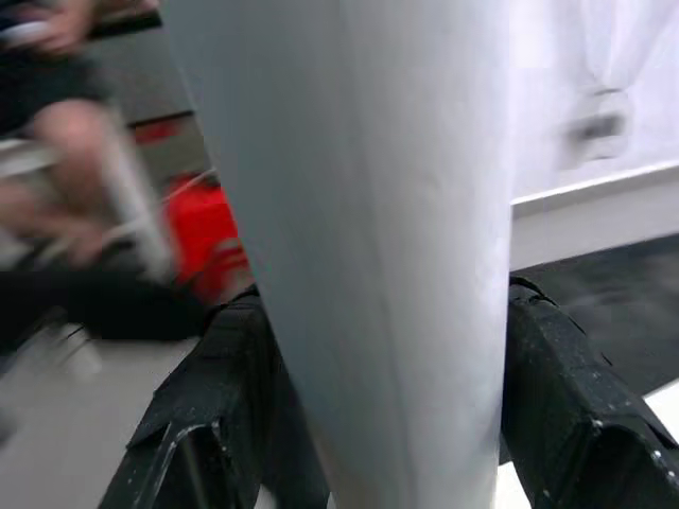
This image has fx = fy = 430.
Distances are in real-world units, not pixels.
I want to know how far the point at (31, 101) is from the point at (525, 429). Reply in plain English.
Straight-line distance, the point at (31, 101) to the point at (525, 429): 43.7 in.
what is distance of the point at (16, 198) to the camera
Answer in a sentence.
Seen from the camera, the point at (16, 198) lies at a depth of 30.4 in.
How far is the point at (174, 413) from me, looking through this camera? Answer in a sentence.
The z-distance from the camera to the point at (174, 413) is 2.4 in.
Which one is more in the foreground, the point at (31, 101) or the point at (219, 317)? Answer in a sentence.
Between the point at (31, 101) and the point at (219, 317), the lens is nearest to the point at (219, 317).
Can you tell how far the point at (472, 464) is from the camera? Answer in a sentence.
The depth of the point at (472, 464) is 2.8 in.
